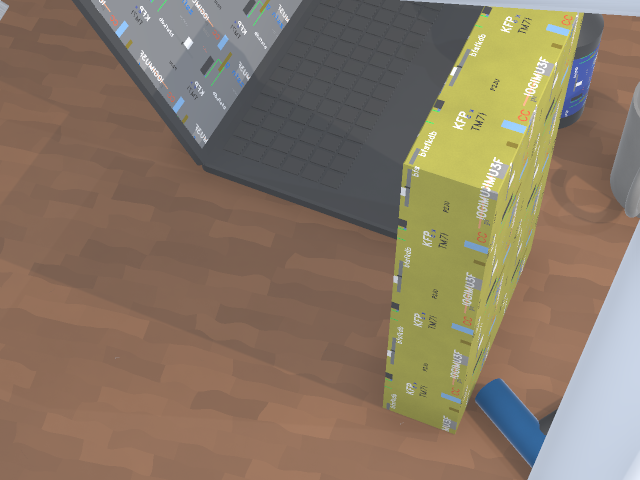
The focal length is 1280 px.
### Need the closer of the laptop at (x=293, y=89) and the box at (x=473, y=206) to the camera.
The box

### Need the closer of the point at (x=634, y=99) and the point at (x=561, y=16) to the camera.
The point at (x=561, y=16)

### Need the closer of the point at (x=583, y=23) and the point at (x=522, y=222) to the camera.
The point at (x=522, y=222)

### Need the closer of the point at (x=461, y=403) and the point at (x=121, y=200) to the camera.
The point at (x=461, y=403)

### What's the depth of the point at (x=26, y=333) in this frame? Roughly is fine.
~103 centimeters

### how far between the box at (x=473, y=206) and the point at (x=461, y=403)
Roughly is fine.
~23 centimeters

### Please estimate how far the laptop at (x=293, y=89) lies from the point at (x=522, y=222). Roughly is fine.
~32 centimeters

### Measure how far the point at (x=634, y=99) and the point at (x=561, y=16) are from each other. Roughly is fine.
~24 centimeters

